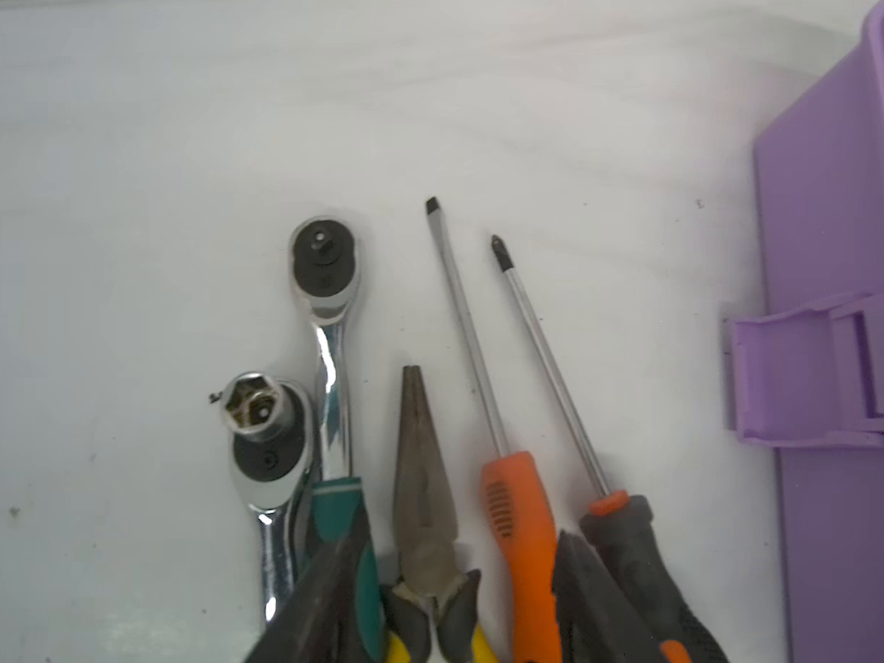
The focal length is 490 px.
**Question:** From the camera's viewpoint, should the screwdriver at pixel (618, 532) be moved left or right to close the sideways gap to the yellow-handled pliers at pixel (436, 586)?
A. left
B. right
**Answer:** A. left

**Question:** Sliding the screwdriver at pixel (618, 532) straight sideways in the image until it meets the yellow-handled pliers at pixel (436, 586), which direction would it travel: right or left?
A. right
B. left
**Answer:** B. left

